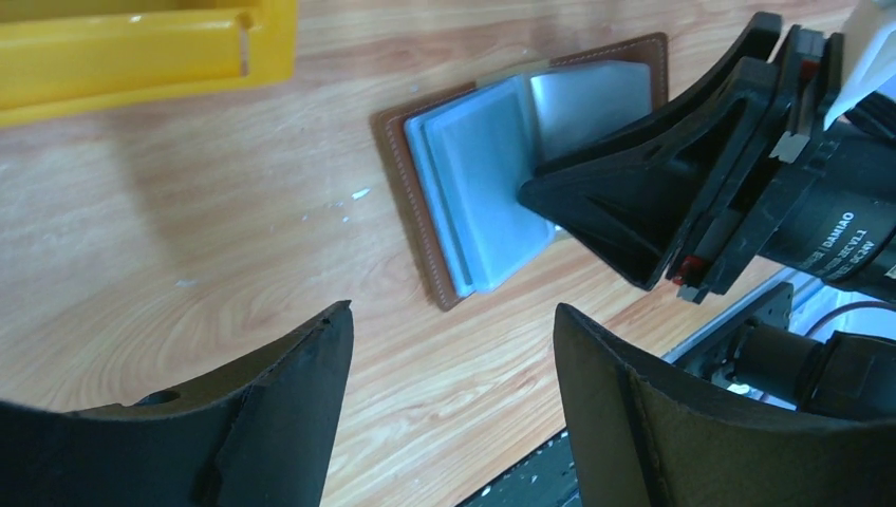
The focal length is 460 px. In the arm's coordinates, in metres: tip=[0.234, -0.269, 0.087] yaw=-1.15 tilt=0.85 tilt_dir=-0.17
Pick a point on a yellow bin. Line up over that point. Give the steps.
Yellow bin: pixel (94, 53)
Going straight down, the gripper lands at: (360, 261)
Offset right in the picture ≈ -0.087 m
Offset up in the picture ≈ 0.074 m
Picture right, in the arm's axes = (cos(yaw), sin(yaw)) = (cos(-1.15), sin(-1.15)) = (0.408, -0.913)
Picture up, in the arm's axes = (-sin(yaw), cos(yaw)) = (0.913, 0.408)
Move = offset right × picture right + offset up × picture up = -0.087 × (0.408, -0.913) + 0.074 × (0.913, 0.408) = (0.032, 0.110) m
New position = tip + move = (0.234, -0.269) + (0.032, 0.110) = (0.266, -0.159) m
Length of the move = √(0.032² + 0.110²) = 0.115 m
Already lined up (within 0.02 m)? 0.115 ≥ 0.02, so no
